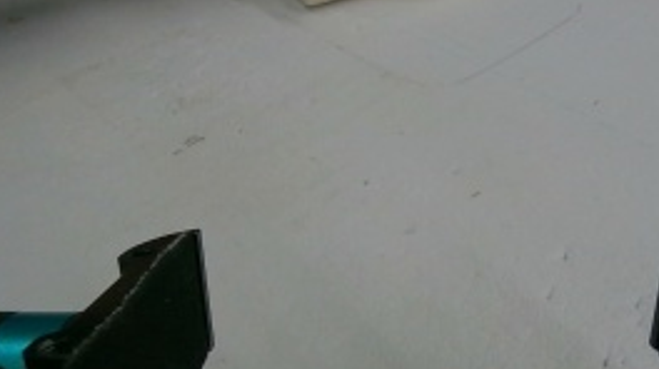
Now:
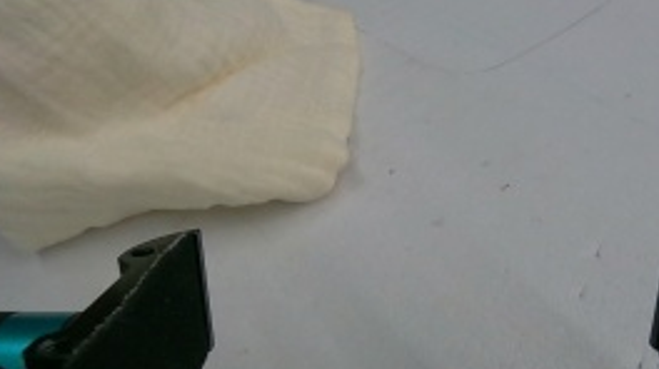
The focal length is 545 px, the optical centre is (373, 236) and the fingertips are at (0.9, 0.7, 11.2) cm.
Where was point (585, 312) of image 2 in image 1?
[552, 313]
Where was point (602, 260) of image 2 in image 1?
[570, 262]
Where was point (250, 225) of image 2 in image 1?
[229, 236]
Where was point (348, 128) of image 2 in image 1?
[323, 141]
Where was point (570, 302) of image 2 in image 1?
[538, 304]
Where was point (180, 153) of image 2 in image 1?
[160, 166]
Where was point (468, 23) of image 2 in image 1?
[441, 37]
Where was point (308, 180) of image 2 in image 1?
[285, 192]
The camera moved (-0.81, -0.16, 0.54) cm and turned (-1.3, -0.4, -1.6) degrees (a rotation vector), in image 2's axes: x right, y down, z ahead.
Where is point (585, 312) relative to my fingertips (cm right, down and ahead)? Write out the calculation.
In image 1: (552, 313)
Lens distortion: small
With the camera's turn undone = (552, 313) rotated by (1.3, 0.4, 1.6) degrees = (554, 306)
Shift in x = 554 - 585 = -31 px
Pixels from centre = 554 - 373 = 181 px
Depth = (focal length * move right - pixels from centre * move ahead) / shift = (545 * (-0.81) - 181 * 0.54) / (-31) = (-441.45 - 97.74) / (-31) = -539.19 / (-31) = 17.4 cm
Right of the camera = (x - centre x) * depth / focal length = (585 - 373) * 17.4 / 545 = 6.8 cm
Down from the camera = (y - centre y) * depth / focal length = (312 - 236) * 17.4 / 545 = 2.4 cm
Offset = (right, down, depth) - fingertips = (6.8, 2.4, 17.4) - (0.9, 0.7, 11.2) = (5.9, 1.7, 6.2) cm
If I closed now, would that point be between the fingertips? no
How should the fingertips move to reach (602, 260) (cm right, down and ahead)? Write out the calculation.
In image 1: (570, 262)
Lens distortion: small
With the camera's turn undone = (570, 262) rotated by (1.3, 0.4, 1.6) degrees = (573, 255)
Shift in x = 573 - 602 = -29 px
Pixels from centre = 573 - 373 = 200 px
Depth = (focal length * move right - pixels from centre * move ahead) / shift = (545 * (-0.81) - 200 * 0.54) / (-29) = (-441.45 - 108) / (-29) = -549.45 / (-29) = 18.9 cm
Right of the camera = (x - centre x) * depth / focal length = (602 - 373) * 18.9 / 545 = 7.9 cm
Down from the camera = (y - centre y) * depth / focal length = (260 - 236) * 18.9 / 545 = 0.8 cm
Offset = (right, down, depth) - fingertips = (7.9, 0.8, 18.9) - (0.9, 0.7, 11.2) = (7.0, 0.1, 7.7) cm
If I closed now, would that point be between the fingertips? no
